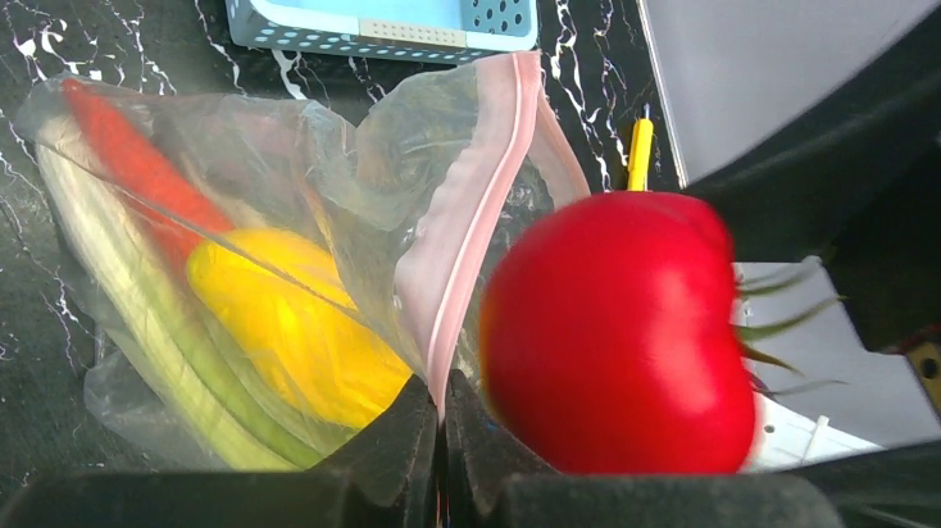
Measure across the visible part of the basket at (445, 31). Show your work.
Actual span ~ 21.2 cm
Edge pixels: (231, 32), (537, 32)
Apparent span = 537 - 231 = 306 px
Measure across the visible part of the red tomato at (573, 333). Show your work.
Actual span ~ 5.6 cm
Edge pixels: (479, 335), (733, 331)
Apparent span = sqrt((733 - 479)**2 + (335 - 331)**2) = 254 px
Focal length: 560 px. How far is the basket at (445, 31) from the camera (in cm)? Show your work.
Distance = focal length * actual span / apparent span = 560 * 21.2 / 306 = 38.8 cm
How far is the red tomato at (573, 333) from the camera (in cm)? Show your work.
Distance = focal length * actual span / apparent span = 560 * 5.6 / 254 = 12.3 cm
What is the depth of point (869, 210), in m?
0.168
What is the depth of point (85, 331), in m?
0.338
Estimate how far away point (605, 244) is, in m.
0.121
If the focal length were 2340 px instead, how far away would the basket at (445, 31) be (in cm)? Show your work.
Distance = focal length * actual span / apparent span = 2340 * 21.2 / 306 = 162.1 cm
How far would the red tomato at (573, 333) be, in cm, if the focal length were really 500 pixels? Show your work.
Distance = focal length * actual span / apparent span = 500 * 5.6 / 254 = 11.0 cm
